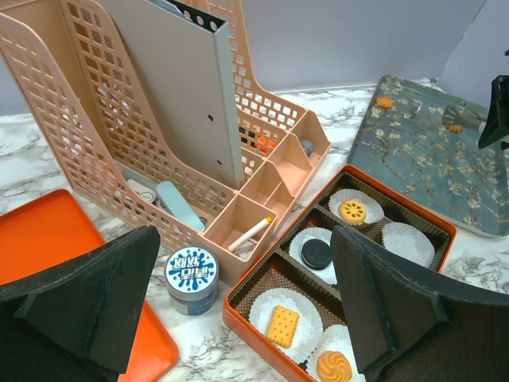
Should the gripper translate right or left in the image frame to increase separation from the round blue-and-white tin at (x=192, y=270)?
right

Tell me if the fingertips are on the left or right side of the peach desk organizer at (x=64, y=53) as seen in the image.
right

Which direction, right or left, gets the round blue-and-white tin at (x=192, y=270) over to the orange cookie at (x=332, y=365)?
right

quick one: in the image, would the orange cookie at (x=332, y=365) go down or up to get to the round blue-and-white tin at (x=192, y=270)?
up

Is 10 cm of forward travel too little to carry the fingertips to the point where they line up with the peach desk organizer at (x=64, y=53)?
yep

